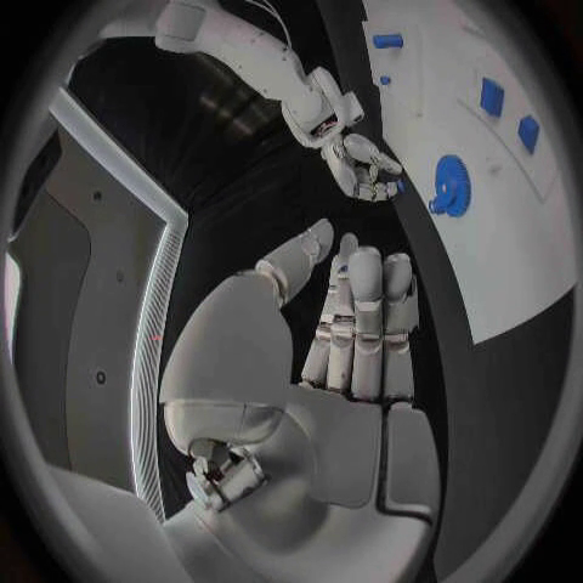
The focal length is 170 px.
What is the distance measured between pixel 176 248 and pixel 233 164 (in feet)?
2.90

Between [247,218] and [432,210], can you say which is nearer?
[432,210]

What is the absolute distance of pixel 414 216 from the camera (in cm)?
28.5

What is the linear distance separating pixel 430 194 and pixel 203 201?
2.06m

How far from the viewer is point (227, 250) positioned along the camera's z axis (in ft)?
3.66

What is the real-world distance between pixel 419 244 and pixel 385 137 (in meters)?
0.21

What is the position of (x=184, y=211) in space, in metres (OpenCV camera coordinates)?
(-1.187, -0.700, 1.463)

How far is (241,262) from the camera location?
39.70 inches

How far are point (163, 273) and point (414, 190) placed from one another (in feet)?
5.70

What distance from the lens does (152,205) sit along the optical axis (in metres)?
1.08

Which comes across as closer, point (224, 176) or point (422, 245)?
point (422, 245)

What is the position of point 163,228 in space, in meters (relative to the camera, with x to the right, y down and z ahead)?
(-1.239, -0.485, 1.225)

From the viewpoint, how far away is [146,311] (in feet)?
3.34

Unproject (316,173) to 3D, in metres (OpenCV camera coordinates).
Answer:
(0.152, -0.637, 0.976)

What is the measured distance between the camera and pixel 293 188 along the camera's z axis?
1.02 meters

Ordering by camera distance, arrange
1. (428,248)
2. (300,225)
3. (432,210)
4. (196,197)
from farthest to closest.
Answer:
1. (196,197)
2. (300,225)
3. (428,248)
4. (432,210)

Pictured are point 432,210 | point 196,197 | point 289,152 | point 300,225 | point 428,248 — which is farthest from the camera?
point 196,197

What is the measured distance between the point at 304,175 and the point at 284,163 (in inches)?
11.02

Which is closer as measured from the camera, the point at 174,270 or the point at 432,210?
the point at 432,210

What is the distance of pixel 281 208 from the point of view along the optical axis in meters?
1.00

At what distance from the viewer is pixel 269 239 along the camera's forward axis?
963 mm

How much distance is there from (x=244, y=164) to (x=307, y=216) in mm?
1017

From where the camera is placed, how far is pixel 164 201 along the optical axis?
1202mm
